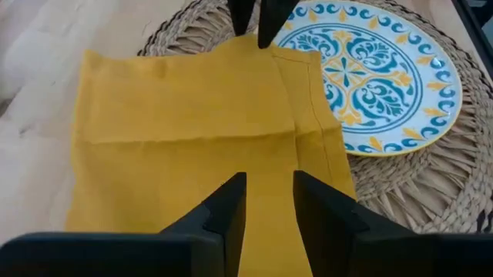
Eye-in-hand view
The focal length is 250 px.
Suppose the plate at (393, 87) gets flicked horizontally so it crosses the whole picture before leaving. Does it go left or right?
1) right
2) left
2
Scanning this image left to right, as in English, would you reach the plate at (393, 87) before or after the centre?
1) before
2) after
2
